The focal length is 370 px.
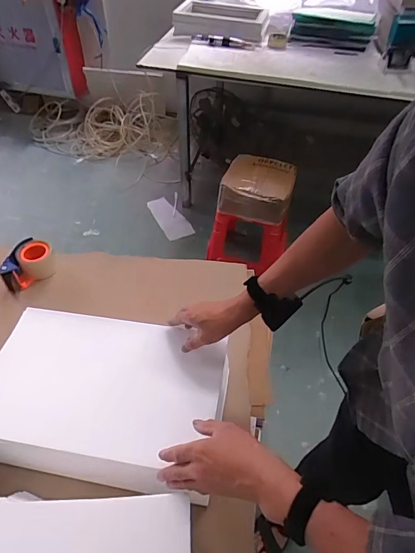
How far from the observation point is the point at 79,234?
87.54 inches

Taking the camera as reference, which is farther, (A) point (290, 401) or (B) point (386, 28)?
(B) point (386, 28)

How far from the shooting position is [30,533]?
0.472 m

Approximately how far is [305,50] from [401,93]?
0.490 m

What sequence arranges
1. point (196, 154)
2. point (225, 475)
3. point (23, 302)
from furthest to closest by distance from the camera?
point (196, 154), point (23, 302), point (225, 475)

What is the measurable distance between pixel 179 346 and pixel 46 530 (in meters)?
0.344

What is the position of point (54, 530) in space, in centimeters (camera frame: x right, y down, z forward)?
(-19.5, 32.5, 47.4)

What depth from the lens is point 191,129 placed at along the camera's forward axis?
249.3cm

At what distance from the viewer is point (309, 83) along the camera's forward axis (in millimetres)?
1600

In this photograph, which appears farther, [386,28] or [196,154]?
[196,154]

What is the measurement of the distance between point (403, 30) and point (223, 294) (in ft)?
4.239

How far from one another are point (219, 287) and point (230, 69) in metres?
1.086

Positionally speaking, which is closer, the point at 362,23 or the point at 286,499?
the point at 286,499

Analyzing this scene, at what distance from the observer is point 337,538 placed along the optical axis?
0.354 meters

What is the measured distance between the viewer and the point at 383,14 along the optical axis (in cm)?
170.8

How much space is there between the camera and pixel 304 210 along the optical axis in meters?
2.010

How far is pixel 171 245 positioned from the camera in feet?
7.314

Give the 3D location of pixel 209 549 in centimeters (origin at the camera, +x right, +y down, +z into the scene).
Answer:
(0.3, 44.5, 60.5)

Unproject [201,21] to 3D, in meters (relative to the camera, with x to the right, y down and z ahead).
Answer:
(-0.030, -1.292, 1.881)

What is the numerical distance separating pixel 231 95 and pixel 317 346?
1.803 m

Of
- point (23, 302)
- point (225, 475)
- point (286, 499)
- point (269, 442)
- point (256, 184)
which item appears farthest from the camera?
point (256, 184)

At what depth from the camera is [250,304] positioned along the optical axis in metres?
0.581

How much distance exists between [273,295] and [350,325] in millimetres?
1315
